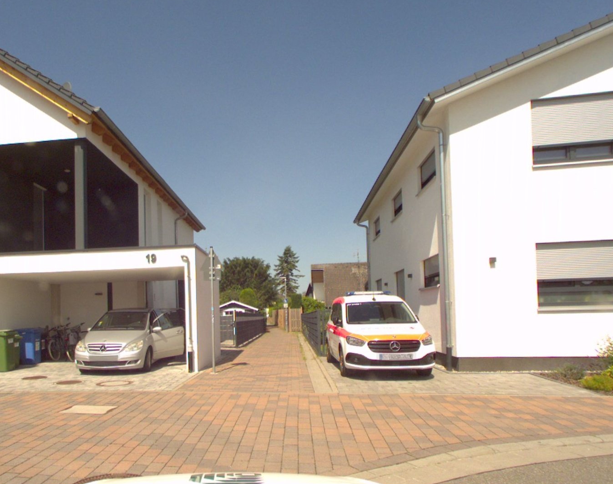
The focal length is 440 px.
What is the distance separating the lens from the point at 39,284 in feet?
43.8

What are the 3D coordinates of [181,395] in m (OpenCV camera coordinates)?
(-2.10, 2.52, 6.90)

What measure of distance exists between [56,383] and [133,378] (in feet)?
5.13

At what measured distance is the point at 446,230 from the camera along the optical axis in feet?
35.6

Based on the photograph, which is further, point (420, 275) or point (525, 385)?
point (420, 275)

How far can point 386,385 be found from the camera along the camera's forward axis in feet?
26.9

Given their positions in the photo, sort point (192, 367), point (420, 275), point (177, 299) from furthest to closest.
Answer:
point (177, 299) > point (420, 275) > point (192, 367)

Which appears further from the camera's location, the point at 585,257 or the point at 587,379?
the point at 585,257

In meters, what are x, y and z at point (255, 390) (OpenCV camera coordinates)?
(-0.92, 2.57, 7.52)

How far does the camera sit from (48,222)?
14265 millimetres

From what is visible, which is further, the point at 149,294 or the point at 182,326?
the point at 149,294

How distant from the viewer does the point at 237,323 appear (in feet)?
59.4

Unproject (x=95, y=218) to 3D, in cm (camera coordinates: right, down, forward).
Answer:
(-745, -91, 1467)

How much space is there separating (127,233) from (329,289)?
44520 mm

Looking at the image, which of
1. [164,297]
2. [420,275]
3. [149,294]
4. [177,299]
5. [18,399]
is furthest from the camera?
[177,299]

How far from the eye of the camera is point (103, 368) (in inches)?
362

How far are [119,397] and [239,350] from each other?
10.1m

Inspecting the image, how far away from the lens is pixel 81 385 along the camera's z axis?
7.90 meters

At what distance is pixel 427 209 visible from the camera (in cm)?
1255

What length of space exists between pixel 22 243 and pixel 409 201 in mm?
12035

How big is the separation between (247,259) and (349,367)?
38.8 m

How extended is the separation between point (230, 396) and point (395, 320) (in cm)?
434

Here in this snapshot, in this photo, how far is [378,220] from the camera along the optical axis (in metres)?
19.1
